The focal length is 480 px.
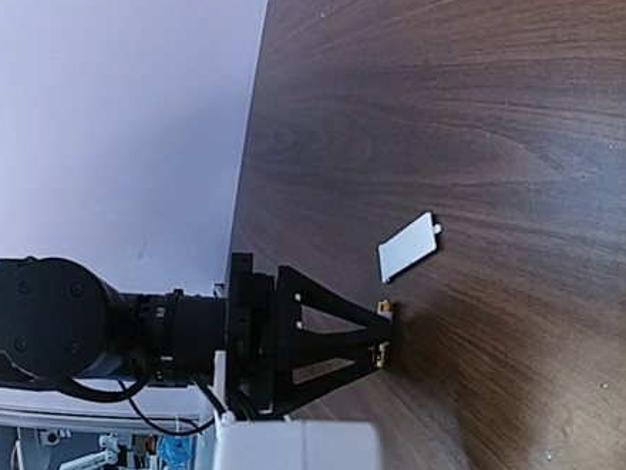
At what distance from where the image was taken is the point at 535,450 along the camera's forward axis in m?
0.184

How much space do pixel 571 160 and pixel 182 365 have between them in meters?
0.231

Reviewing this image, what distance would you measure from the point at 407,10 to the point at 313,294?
8.51 inches

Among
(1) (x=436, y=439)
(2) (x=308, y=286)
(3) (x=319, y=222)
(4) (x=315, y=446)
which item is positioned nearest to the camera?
(4) (x=315, y=446)

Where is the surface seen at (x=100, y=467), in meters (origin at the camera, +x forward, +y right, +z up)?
(1.282, -0.661, -0.723)

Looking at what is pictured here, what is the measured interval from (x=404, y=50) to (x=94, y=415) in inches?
32.92

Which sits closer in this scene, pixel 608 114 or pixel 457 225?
pixel 608 114

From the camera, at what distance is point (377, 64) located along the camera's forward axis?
0.366m

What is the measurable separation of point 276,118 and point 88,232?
391mm

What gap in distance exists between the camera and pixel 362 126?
0.380m

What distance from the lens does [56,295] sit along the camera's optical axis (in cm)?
19.8

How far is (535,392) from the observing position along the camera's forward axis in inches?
7.54

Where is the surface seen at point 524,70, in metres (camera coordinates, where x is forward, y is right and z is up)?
(0.218, 0.106, 0.083)

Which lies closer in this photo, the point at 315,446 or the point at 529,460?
the point at 315,446

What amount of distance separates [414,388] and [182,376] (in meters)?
0.139

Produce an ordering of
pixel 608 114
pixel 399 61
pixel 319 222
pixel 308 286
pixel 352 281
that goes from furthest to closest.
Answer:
pixel 319 222, pixel 352 281, pixel 399 61, pixel 308 286, pixel 608 114

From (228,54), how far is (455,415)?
69.7 cm

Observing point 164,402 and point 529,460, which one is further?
point 164,402

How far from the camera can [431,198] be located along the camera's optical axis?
0.285m

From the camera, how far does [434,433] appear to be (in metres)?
0.254

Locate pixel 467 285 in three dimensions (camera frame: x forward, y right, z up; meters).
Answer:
(0.247, 0.082, -0.026)

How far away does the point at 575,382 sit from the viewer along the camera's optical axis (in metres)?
0.173

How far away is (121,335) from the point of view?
0.769 feet
